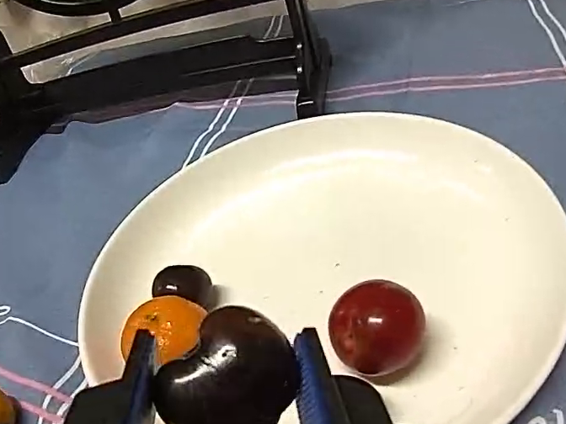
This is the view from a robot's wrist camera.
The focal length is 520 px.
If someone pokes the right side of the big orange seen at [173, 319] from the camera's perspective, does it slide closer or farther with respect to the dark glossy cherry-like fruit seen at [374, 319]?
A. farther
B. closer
A
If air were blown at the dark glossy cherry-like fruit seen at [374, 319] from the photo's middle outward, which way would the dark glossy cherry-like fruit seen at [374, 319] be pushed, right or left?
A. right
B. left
A
